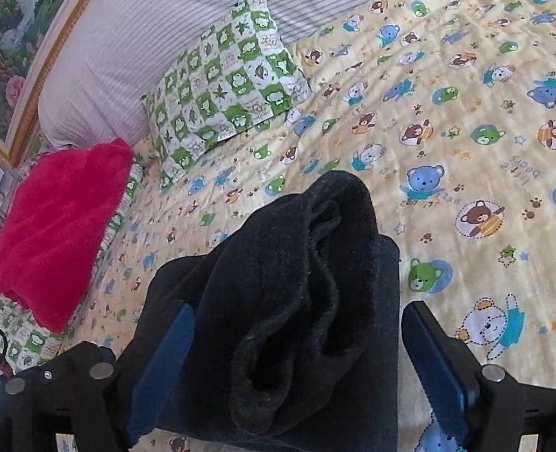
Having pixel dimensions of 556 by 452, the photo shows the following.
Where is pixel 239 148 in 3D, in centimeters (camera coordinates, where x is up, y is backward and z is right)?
(11.4, -47.5, -5.8)

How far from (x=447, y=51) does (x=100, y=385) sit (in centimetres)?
37.3

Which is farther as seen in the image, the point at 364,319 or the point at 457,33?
the point at 457,33

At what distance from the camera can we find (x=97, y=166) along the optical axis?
2.106 feet

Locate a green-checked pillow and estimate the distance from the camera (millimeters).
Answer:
[225,78], 466 millimeters

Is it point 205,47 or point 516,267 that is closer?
point 516,267

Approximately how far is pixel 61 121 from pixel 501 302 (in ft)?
3.113

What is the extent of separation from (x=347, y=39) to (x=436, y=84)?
219 millimetres

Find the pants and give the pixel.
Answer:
(300, 250)

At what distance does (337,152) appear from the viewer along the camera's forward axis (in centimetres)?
31.7

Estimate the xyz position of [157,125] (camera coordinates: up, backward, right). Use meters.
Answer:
(0.183, -0.560, -0.222)

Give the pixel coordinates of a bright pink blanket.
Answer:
[53,228]

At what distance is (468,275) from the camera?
15.5 centimetres

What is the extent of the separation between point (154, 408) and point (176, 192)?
0.492 m

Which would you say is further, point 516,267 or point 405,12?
point 405,12

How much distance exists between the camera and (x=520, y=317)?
121 mm

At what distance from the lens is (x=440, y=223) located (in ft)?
0.613

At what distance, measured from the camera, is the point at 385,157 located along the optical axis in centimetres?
25.7

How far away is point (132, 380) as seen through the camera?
0.226 ft

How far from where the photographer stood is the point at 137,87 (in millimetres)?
621
